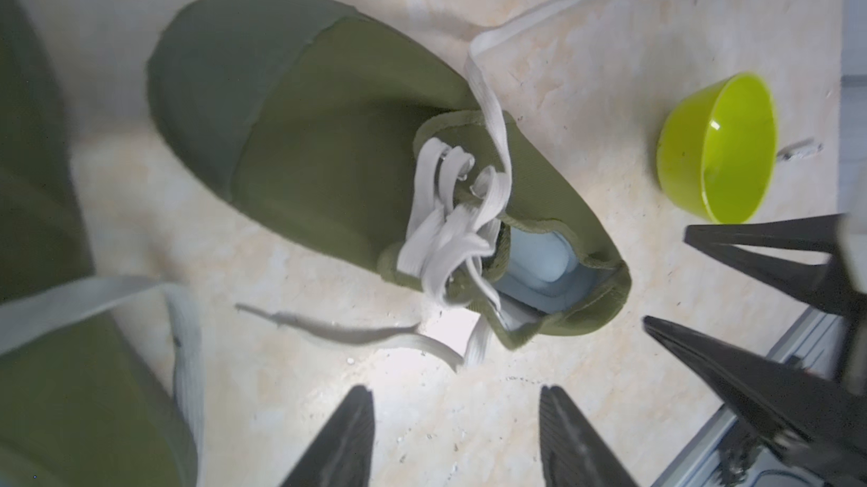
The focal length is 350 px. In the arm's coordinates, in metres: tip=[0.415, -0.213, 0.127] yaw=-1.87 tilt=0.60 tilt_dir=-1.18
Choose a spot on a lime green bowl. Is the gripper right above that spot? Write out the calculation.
Lime green bowl: at (722, 195)
Going straight down, the gripper lands at: (347, 272)
Error right in the picture ≈ 0.305 m
Error up in the picture ≈ 0.026 m
Picture right, in the arm's axes = (cos(yaw), sin(yaw)) = (cos(-1.87), sin(-1.87)) = (-0.295, -0.956)
Picture up, in the arm's axes = (-sin(yaw), cos(yaw)) = (0.956, -0.295)
Move = error right × picture right + error up × picture up = 0.305 × (-0.295, -0.956) + 0.026 × (0.956, -0.295) = (-0.065, -0.299) m
New position = tip + move = (0.415, -0.213) + (-0.065, -0.299) = (0.350, -0.512) m
Length of the move = √((-0.065)² + (-0.299)²) = 0.306 m
Lined up (within 0.02 m)? 0.306 ≥ 0.02, so no
